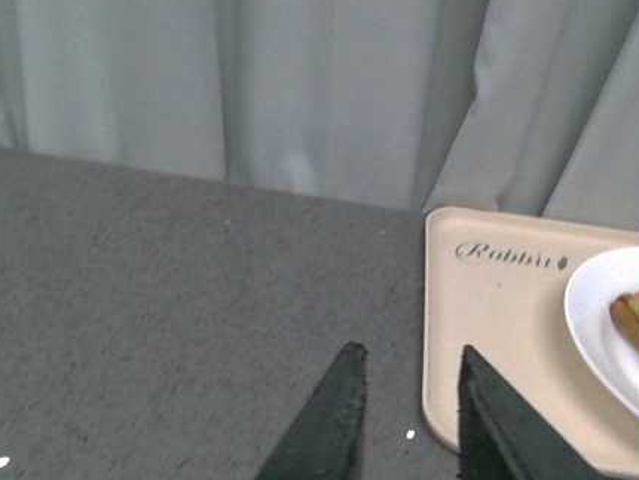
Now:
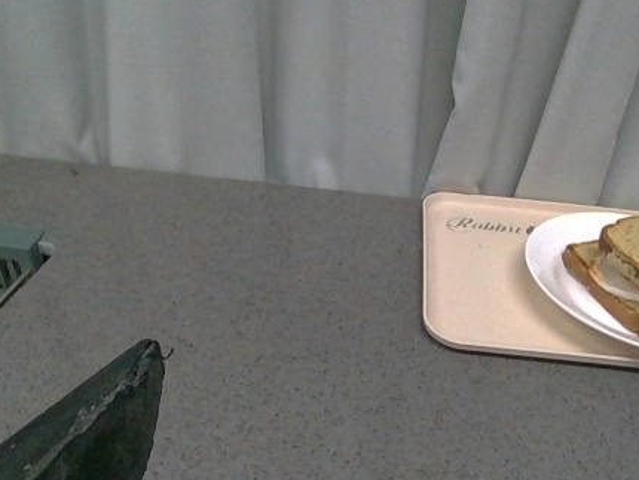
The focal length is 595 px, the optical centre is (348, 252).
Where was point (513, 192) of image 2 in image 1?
[542, 210]
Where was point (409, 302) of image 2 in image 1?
[403, 371]
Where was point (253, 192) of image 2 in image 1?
[207, 195]
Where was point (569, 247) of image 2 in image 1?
[622, 298]
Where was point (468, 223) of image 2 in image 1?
[484, 251]
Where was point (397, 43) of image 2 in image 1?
[403, 9]
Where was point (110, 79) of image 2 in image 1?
[21, 39]
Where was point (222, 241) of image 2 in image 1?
[156, 266]
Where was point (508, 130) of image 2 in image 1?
[543, 132]
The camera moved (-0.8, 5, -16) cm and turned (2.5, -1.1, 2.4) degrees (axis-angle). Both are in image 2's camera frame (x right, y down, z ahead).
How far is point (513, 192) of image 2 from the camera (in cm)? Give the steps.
In image 1: (542, 210)
Lens distortion: small
With the camera's turn undone = (542, 210) rotated by (-2.5, 1.1, -2.4) degrees = (553, 227)
Parallax in x = 553 − 513 = 40 px
Pixels from centre = 553 − 348 = 205 px
Depth = (focal length × move right − pixels from centre × move ahead) ÷ parallax = (595 × (-0.8) − 205 × (-16)) ÷ 40 = (-476 − (-3280)) ÷ 40 = 2804 ÷ 40 = 70.1 cm
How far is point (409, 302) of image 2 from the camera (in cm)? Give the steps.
In image 1: (403, 371)
Lens distortion: small
With the camera's turn undone = (403, 371) rotated by (-2.5, 1.1, -2.4) degrees = (421, 396)
Parallax in y = 396 − 302 = 94 px
Pixels from centre = 396 − 252 = 144 px
Depth = (focal length × move down − pixels from centre × move ahead) ÷ parallax = (595 × 5 − 144 × (-16)) ÷ 94 = (2975 − (-2304)) ÷ 94 = 5279 ÷ 94 = 56.2 cm
